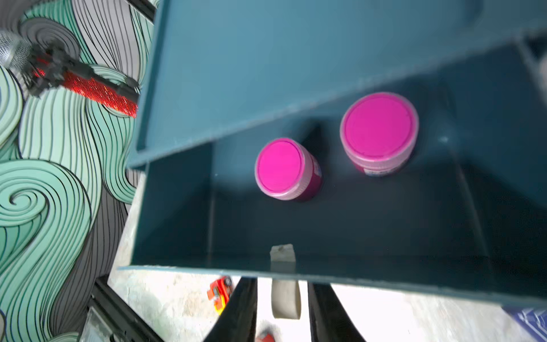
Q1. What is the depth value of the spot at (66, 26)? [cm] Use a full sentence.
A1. The z-distance from the camera to the spot at (66, 26) is 46.2 cm.

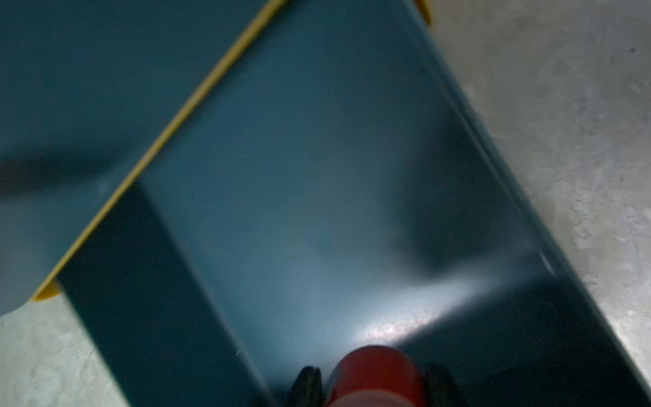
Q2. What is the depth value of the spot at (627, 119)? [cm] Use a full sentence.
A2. The z-distance from the camera to the spot at (627, 119) is 9.5 cm.

